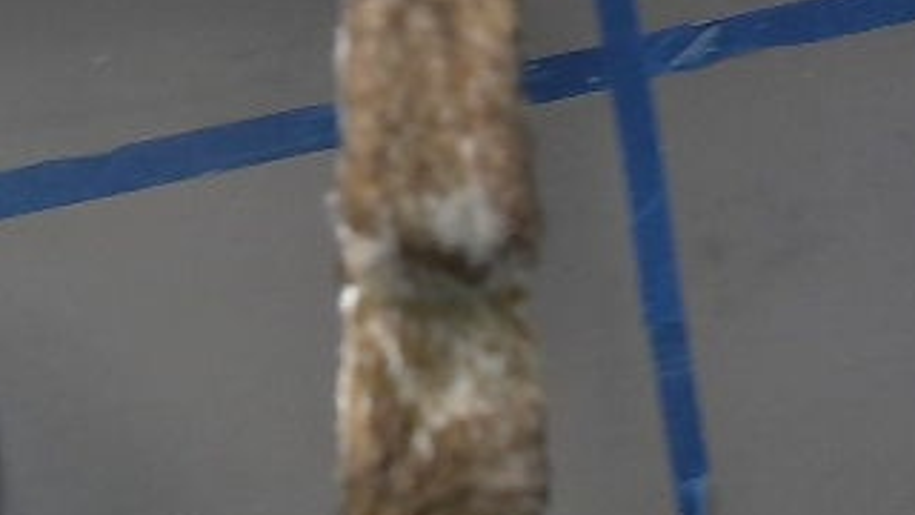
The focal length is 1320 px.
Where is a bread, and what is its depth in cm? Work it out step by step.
Location: (441, 444)
Opposite edges: (338, 415), (541, 412)
Size in the image = √((541 − 338)² + (415 − 412)²) = 203 px
Actual size ≈ 1.5 cm
Distance from the camera = focal length × actual size ÷ size in the image = 1320 × 1.5 ÷ 203 = 9.8 cm
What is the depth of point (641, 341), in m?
0.310
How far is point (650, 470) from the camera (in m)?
0.315
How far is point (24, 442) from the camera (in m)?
0.282
